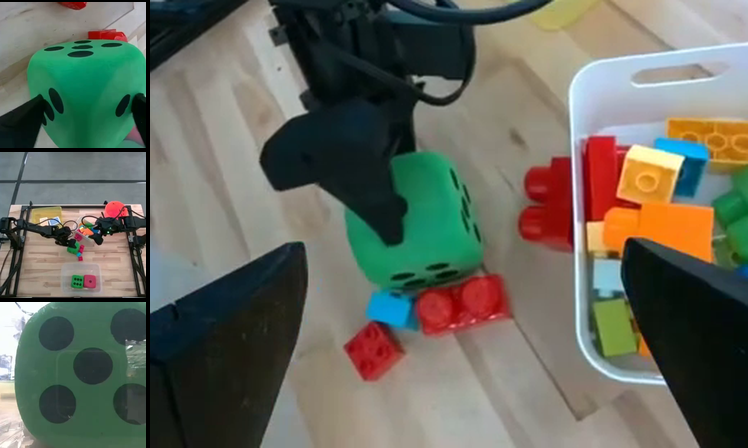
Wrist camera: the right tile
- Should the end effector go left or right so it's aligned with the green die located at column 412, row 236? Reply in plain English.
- For alignment with the green die located at column 412, row 236, the direction of travel is left.
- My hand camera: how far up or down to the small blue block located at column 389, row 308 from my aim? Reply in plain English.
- In the gripper's frame, the small blue block located at column 389, row 308 sits relative to its pointing line, up or down, at 145 millimeters down.
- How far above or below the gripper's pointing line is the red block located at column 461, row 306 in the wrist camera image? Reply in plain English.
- In the wrist camera image, the vertical offset of the red block located at column 461, row 306 from the gripper's pointing line is 136 millimeters down.
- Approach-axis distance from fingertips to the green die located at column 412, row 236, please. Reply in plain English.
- The fingertips would come level with the green die located at column 412, row 236 after a forward move of 181 millimeters.
